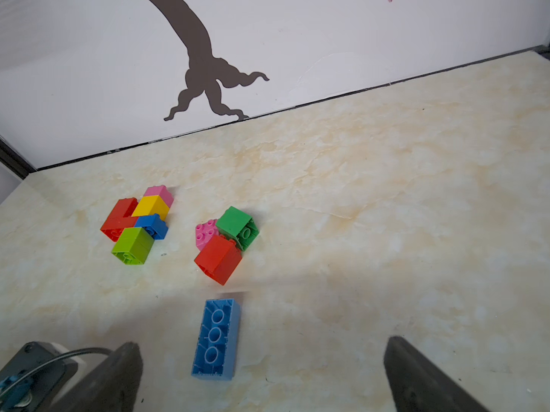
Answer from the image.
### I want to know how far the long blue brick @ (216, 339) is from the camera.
252 millimetres

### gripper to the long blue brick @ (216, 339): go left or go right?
left

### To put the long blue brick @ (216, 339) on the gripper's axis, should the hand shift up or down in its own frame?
down

